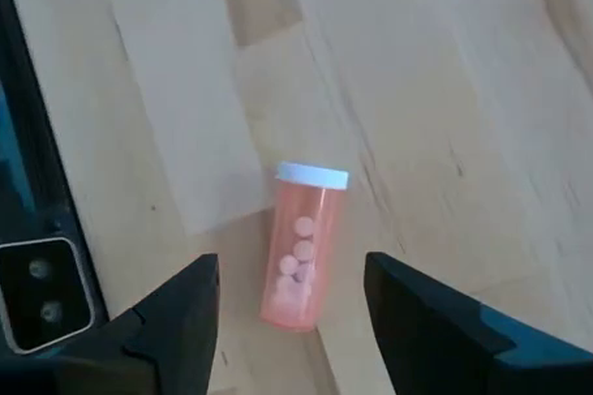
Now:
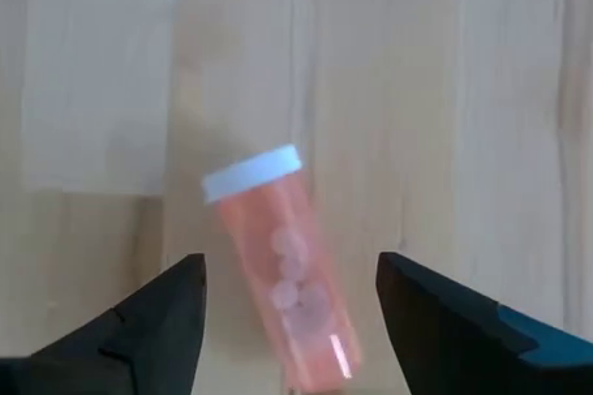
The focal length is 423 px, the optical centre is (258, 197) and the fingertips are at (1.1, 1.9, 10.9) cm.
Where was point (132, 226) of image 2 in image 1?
[261, 232]
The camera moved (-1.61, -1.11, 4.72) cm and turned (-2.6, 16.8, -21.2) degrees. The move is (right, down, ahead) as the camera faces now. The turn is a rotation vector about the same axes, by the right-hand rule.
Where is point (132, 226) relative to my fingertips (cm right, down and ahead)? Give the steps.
Match in image 1: (261, 232)
Lens distortion: small
Corrected for the turn = (261, 232) rotated by (2.6, -16.8, 21.2) degrees = (127, 189)
Disparity in y = 189 − 226 = -37 px
Pixels from centre = 189 − 197 = -8 px
Depth = (focal length × move down − pixels from centre × move ahead) ÷ disparity = (423 × (-1.11) − (-8) × 4.72) ÷ (-37) = (-469.53 − (-37.76)) ÷ (-37) = -431.77 ÷ (-37) = 11.7 cm
Right of the camera = (x − centre x) × depth ÷ focal length = (132 − 258) × 11.7 ÷ 423 = -3.5 cm
Down from the camera = (y − centre y) × depth ÷ focal length = (226 − 197) × 11.7 ÷ 423 = 0.8 cm
From the fingertips = (right, down, depth) − fingertips = (-3.5, 0.8, 11.7) − (1.1, 1.9, 10.9) = (-4.6, -1.1, 0.8) cm
Would closing now pinch that exact spot? maybe
